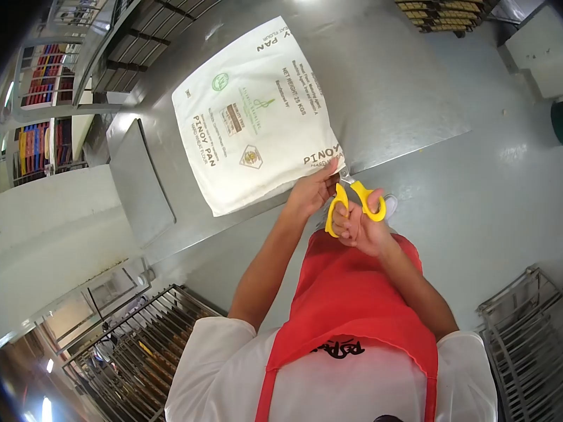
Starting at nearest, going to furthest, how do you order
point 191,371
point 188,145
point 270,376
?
point 270,376
point 191,371
point 188,145

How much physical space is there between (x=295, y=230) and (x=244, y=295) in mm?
164

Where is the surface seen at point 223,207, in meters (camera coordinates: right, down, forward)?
(-0.156, -0.011, 0.573)

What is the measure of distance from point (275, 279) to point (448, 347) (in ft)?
1.146

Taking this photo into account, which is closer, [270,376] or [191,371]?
[270,376]

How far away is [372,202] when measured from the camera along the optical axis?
13.02 inches

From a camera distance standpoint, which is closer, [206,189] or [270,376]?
[270,376]

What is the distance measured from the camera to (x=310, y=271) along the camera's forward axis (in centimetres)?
58.8

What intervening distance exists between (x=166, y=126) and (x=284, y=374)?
2.463 ft

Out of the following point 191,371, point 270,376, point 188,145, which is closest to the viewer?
point 270,376

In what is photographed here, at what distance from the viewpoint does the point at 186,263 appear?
2.315 metres

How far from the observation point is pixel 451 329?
0.266 m

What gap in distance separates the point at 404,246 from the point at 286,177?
1.474ft

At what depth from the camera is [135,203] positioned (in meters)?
0.735

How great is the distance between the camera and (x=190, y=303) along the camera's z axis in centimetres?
243.7

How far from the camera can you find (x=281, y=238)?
1.359ft

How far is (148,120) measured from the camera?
662 mm

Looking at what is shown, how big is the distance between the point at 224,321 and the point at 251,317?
0.072 meters

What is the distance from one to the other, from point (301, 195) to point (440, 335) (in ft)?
1.259

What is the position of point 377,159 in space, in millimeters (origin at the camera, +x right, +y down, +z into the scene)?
(206, -115, 428)

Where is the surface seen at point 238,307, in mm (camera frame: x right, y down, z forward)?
(-88, 189, 390)

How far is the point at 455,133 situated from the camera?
0.337m
